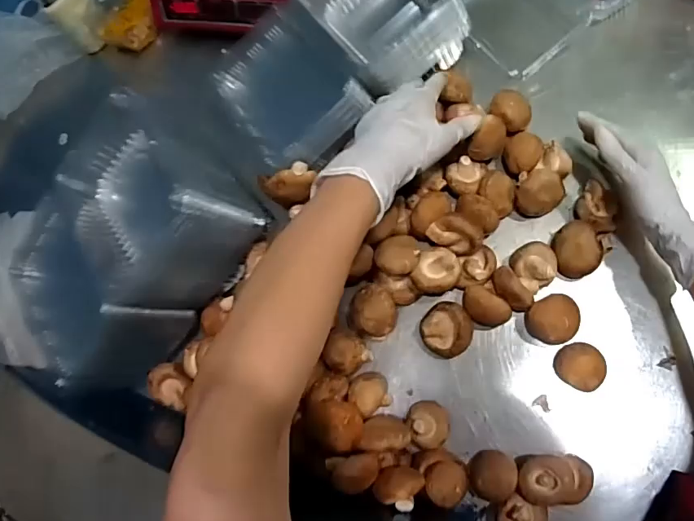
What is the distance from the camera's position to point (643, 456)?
0.394 meters

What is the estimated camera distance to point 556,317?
0.418 metres

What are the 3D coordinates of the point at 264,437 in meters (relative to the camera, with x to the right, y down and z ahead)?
(-0.047, 0.094, 0.254)

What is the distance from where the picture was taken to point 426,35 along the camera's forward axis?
461mm

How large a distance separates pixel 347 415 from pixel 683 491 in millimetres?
313

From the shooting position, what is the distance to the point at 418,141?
15.14 inches

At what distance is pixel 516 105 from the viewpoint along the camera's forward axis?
1.573 ft

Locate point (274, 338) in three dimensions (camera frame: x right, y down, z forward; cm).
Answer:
(-4.2, 4.4, 27.9)

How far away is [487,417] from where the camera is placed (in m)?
0.449

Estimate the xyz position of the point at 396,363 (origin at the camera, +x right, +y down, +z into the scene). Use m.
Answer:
(0.047, 0.101, 0.483)

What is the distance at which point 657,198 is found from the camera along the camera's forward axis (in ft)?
1.153

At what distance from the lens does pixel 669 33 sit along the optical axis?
1.564ft

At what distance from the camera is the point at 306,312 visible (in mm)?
296
